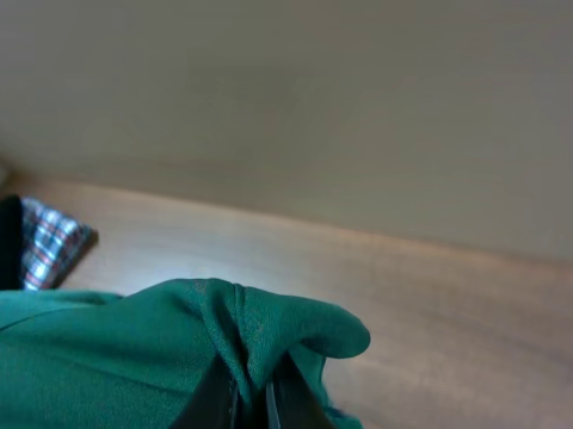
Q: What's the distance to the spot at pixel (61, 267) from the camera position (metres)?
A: Depth: 0.656 m.
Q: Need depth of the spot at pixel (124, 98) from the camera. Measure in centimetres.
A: It's roughly 46.5 cm from the lens.
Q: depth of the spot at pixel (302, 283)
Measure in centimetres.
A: It's about 53.7 cm away.
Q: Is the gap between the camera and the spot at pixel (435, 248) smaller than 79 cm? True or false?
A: true
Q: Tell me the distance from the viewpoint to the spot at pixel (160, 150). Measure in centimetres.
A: Roughly 54.8 cm.
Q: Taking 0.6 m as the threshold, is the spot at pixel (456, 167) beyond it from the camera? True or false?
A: false
